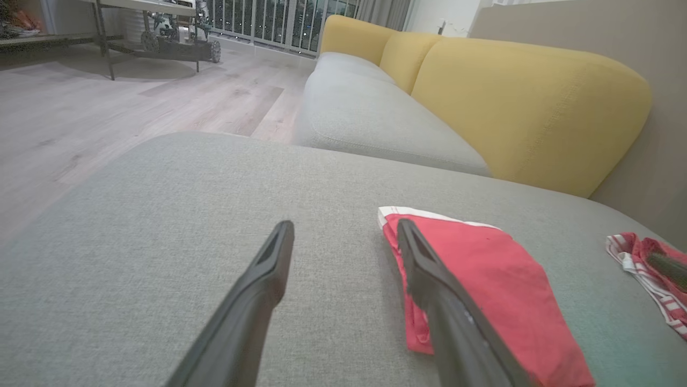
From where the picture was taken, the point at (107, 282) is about 19.0 centimetres away.
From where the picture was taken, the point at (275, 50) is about 324.6 centimetres away.
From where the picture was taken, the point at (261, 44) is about 328.7 centimetres away.
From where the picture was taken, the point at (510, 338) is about 17.7 centimetres away.
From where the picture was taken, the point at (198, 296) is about 19.5 centimetres away.
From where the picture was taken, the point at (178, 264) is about 21.4 centimetres away.
